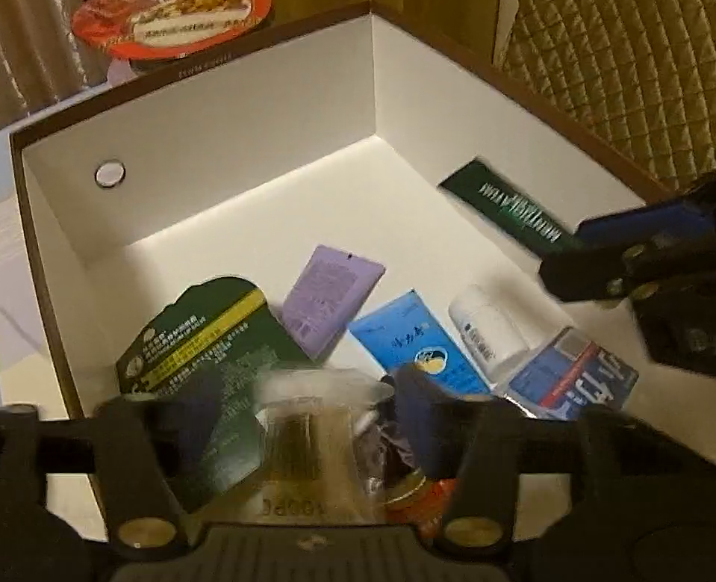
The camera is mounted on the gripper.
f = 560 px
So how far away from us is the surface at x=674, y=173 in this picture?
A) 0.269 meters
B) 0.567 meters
B) 0.567 meters
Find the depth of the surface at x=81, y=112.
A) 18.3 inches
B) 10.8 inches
B) 10.8 inches
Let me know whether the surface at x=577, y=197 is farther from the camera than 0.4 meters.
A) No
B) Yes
A) No
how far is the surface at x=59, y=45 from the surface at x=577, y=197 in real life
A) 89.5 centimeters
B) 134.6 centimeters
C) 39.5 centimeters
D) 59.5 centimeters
B) 134.6 centimeters
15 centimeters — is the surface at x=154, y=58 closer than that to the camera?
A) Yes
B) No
B) No
